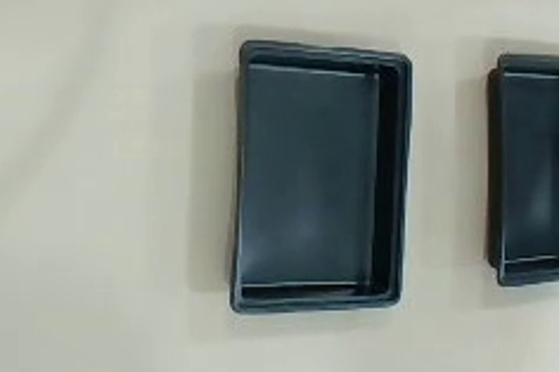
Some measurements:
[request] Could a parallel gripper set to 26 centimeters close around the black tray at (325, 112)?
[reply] Yes
